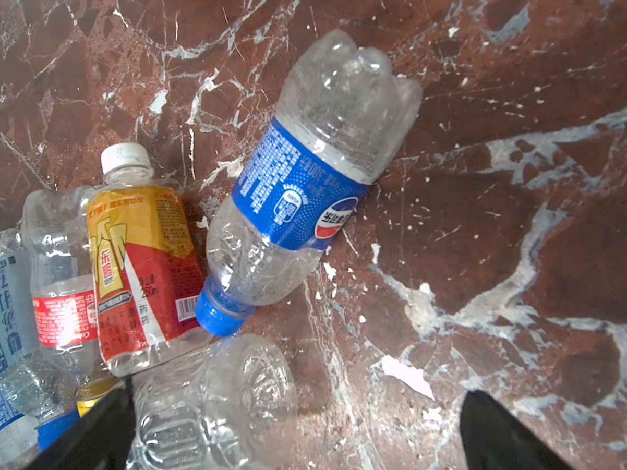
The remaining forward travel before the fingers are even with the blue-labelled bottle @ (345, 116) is 8 cm.
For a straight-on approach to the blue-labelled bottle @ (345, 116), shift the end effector 2 cm to the right and 5 cm up.
